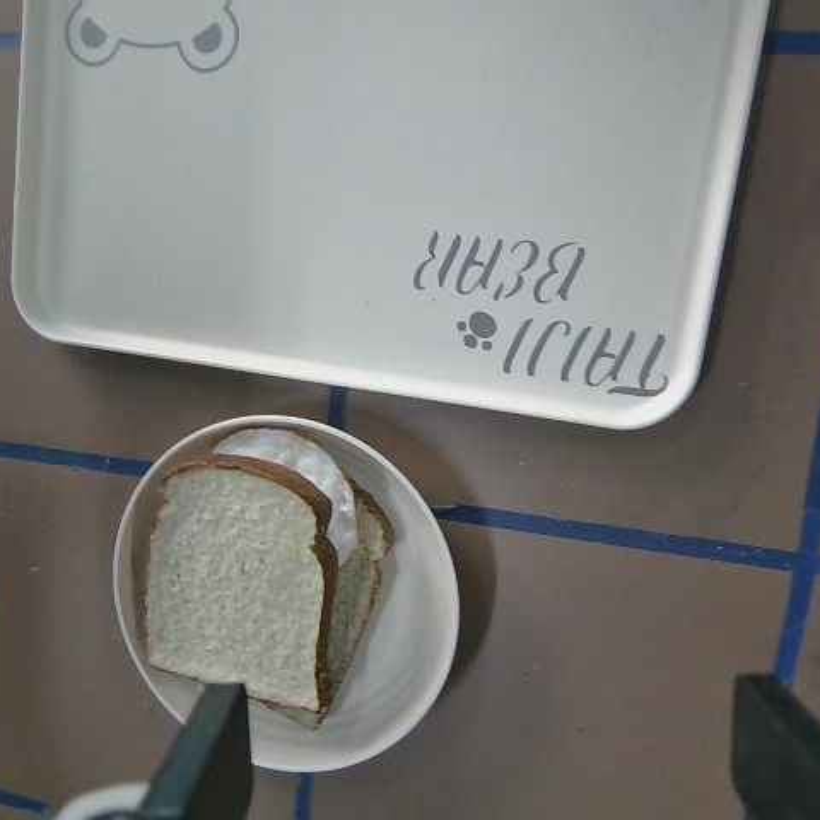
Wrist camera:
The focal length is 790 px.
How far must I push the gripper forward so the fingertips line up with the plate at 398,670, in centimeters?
About 26.7 cm, forward only.
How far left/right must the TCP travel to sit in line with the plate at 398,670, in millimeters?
That's 28 mm left.
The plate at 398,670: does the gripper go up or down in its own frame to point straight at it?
The gripper should go down.
